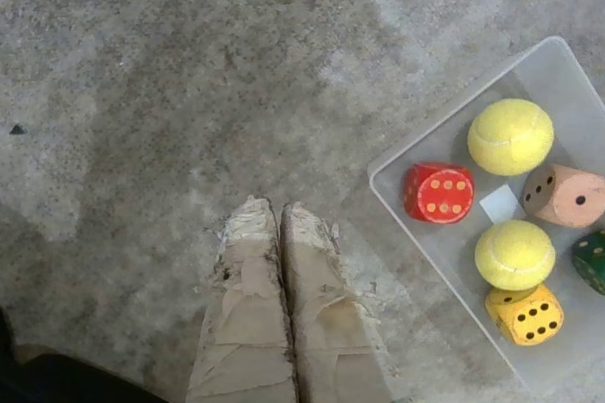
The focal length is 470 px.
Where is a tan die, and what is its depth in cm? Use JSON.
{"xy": [565, 196], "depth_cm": 39.6}
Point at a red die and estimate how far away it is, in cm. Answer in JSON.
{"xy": [438, 194], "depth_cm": 40.1}
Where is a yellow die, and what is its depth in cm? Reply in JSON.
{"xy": [527, 316], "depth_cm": 42.4}
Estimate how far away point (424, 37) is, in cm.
41.6
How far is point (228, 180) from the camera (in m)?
0.461
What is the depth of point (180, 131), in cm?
45.1
